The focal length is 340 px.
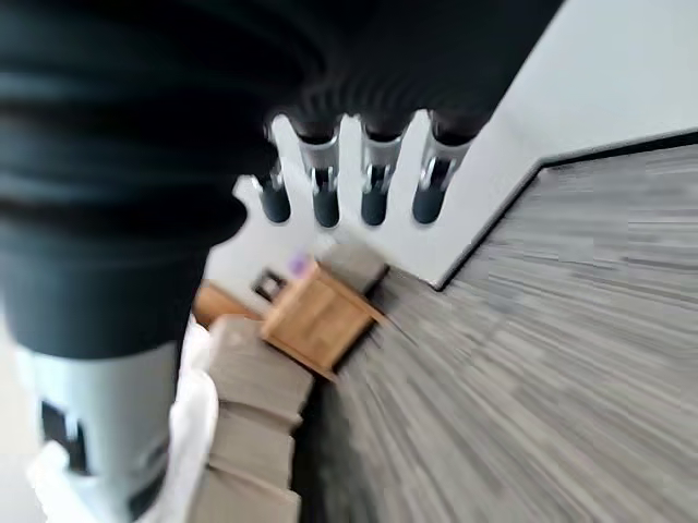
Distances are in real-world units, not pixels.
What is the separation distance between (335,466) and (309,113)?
1.199 m

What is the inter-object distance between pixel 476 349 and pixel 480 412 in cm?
19.3

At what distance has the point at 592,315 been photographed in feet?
2.496

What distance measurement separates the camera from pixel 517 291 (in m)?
0.985

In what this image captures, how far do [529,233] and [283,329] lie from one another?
94.3 cm

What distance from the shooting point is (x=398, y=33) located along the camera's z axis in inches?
2.43

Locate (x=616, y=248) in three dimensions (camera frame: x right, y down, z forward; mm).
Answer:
(678, -70, 824)

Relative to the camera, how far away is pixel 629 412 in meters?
0.589

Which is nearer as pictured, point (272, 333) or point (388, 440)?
point (388, 440)

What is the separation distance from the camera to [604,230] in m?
0.890

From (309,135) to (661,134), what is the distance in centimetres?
122.3

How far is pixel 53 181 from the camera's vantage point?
52mm

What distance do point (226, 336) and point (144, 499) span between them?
122.3 centimetres

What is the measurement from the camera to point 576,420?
0.649m

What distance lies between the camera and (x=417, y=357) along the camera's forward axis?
44.60 inches

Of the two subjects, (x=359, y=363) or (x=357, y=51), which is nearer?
(x=357, y=51)

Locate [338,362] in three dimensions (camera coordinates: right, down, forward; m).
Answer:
(0.027, 0.377, 1.538)

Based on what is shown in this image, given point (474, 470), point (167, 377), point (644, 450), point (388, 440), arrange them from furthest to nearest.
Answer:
point (388, 440)
point (474, 470)
point (644, 450)
point (167, 377)

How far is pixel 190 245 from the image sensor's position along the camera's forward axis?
6.5 centimetres

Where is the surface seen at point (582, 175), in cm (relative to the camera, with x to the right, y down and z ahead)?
(79.2, -32.4, 109.3)

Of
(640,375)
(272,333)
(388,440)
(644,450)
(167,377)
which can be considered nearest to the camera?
(167,377)

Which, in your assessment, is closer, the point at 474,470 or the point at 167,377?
the point at 167,377
